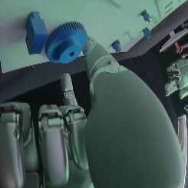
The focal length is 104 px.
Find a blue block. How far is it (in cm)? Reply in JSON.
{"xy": [36, 33], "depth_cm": 6.6}
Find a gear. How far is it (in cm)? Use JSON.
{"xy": [65, 41], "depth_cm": 11.5}
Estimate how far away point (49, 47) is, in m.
0.11
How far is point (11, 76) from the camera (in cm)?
13.7
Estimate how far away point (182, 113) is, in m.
2.22
